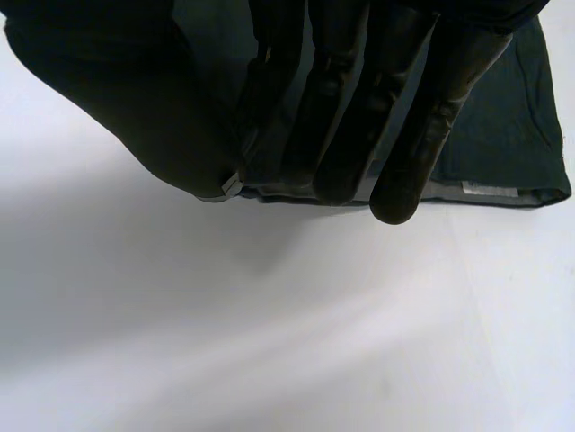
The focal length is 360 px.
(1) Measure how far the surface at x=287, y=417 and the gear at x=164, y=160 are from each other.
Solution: I can't answer that: there isn't a gear in the photo.
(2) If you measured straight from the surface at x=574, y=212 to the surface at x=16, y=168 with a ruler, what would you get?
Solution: About 50.0 centimetres
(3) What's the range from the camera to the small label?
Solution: About 31.4 centimetres
